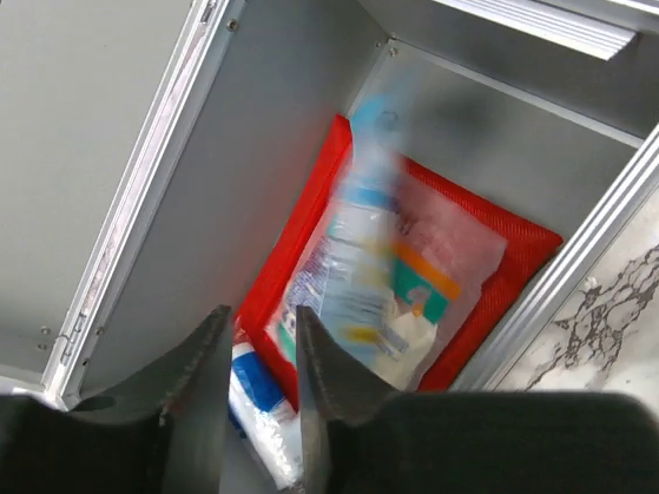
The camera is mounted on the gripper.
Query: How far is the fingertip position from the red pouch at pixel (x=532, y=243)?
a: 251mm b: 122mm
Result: b
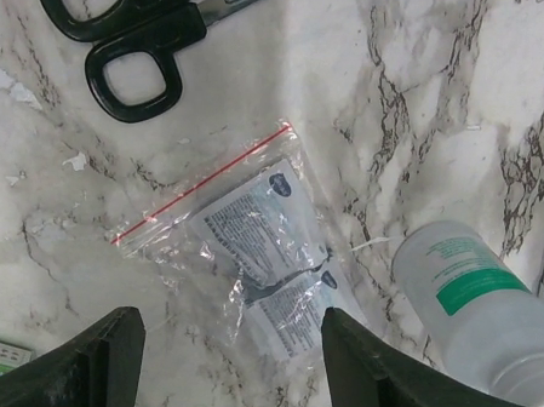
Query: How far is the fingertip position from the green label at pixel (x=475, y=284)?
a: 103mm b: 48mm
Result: a
